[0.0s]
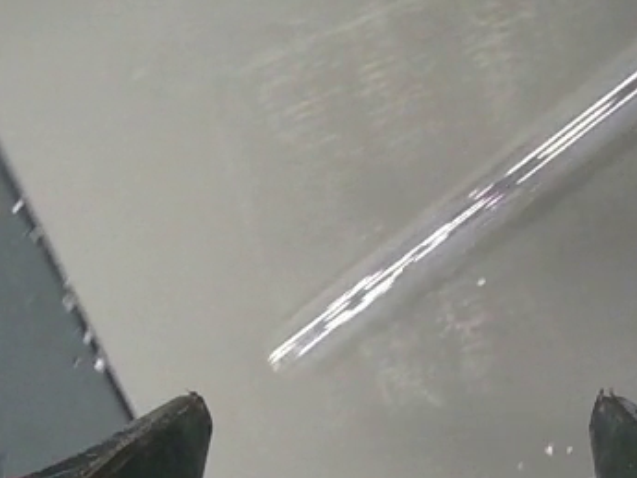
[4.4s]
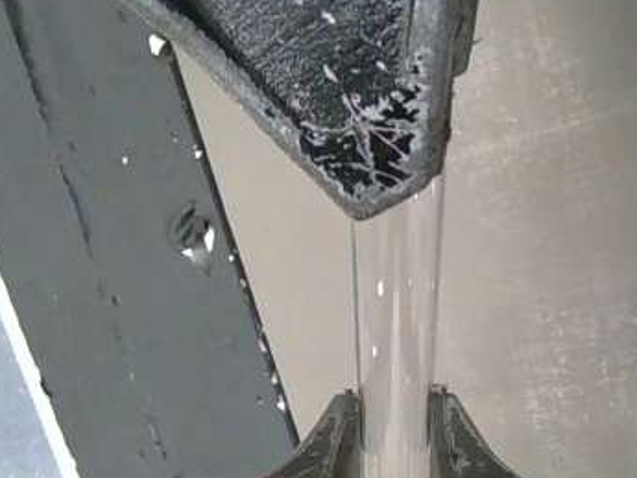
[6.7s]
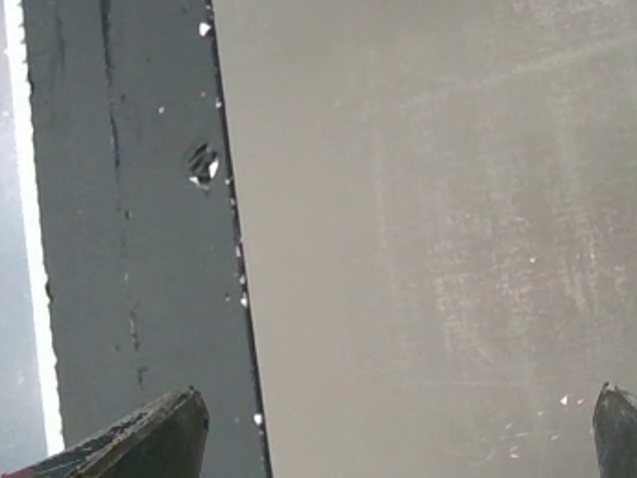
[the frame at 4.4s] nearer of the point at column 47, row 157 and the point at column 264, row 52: The point at column 264, row 52
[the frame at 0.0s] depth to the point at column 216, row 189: 21.7 cm
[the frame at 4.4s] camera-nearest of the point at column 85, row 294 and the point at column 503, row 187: The point at column 503, row 187
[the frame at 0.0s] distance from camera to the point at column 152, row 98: 21.7 cm
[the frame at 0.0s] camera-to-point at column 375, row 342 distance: 21.2 cm
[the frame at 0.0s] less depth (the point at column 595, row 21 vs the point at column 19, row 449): The point at column 595, row 21
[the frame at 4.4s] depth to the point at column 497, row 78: 20.5 cm
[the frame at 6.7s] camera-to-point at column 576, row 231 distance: 26.6 cm
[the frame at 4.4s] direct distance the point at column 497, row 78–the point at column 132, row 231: 14.8 cm
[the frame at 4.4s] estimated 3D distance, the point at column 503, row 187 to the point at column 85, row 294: 17.4 cm
